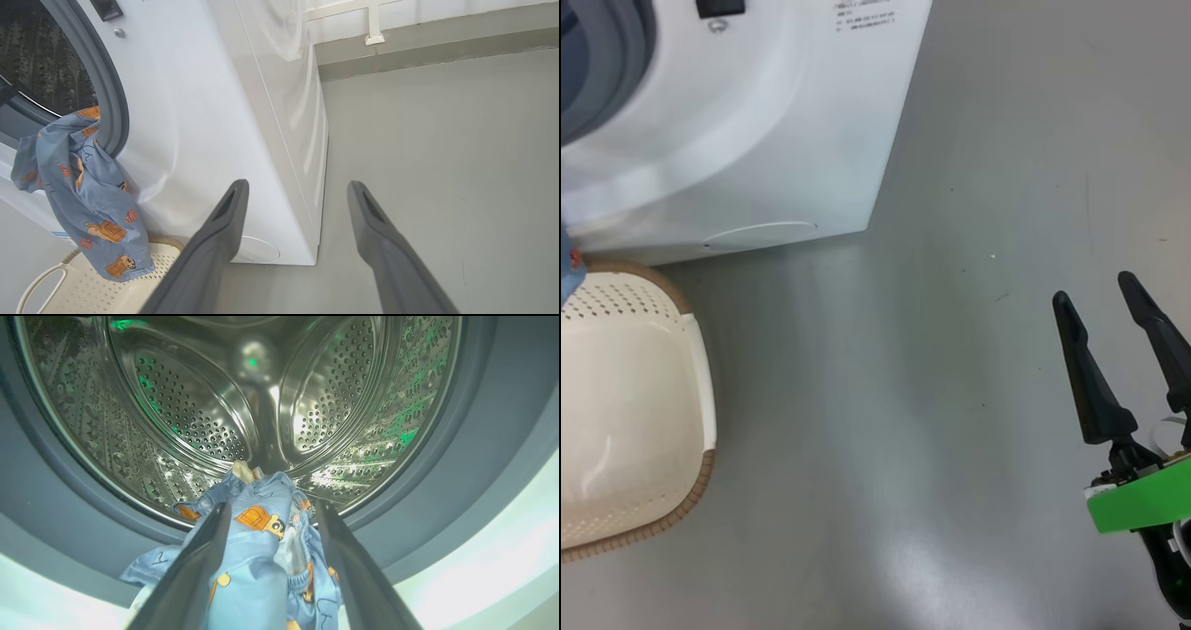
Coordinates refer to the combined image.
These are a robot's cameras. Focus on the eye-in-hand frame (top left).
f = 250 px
the surface at (x=389, y=132) depth from viewpoint ... 24.7 inches
measured depth of the basket seen at (x=66, y=295) ... 17.8 inches
the hanging clothes seen at (x=86, y=187) distance from lens ... 12.7 inches
lens-to-surface at (x=160, y=79) distance ... 8.9 inches
farther item, the surface at (x=477, y=164) vs the surface at (x=476, y=235) ... the surface at (x=477, y=164)
the surface at (x=35, y=248) farther than the surface at (x=336, y=185) by ... 3.4 inches
the hanging clothes seen at (x=86, y=187) / the basket seen at (x=66, y=295) distance ... 11.1 inches
the surface at (x=51, y=210) depth estimate ... 17.8 inches
